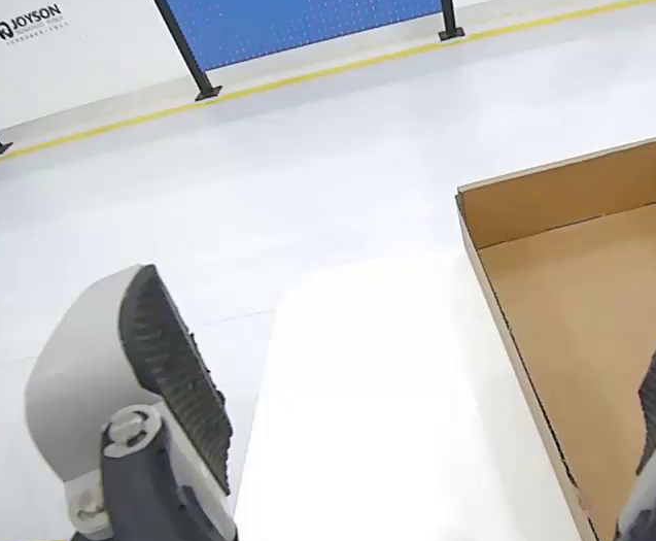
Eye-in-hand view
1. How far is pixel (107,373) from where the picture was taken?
0.091 meters
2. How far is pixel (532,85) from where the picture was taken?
1.921 meters
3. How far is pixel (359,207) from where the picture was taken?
1.670 meters
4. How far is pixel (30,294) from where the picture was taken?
1.876 meters
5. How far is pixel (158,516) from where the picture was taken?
0.073 meters
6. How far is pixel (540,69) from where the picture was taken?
1.998 meters
